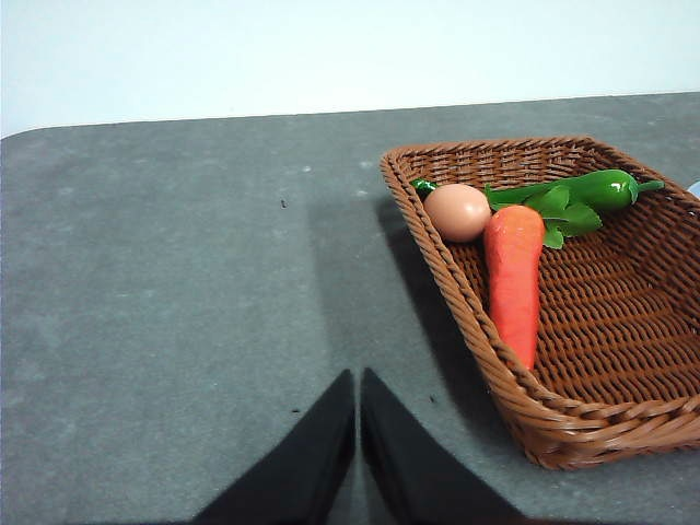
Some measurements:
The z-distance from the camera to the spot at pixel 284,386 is 11 inches.
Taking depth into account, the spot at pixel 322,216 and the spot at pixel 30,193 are 12 inches apart.
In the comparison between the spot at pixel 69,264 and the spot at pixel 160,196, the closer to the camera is the spot at pixel 69,264.
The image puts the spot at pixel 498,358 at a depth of 8 inches.
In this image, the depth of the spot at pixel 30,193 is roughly 19 inches.
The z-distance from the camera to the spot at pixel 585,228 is 14 inches.
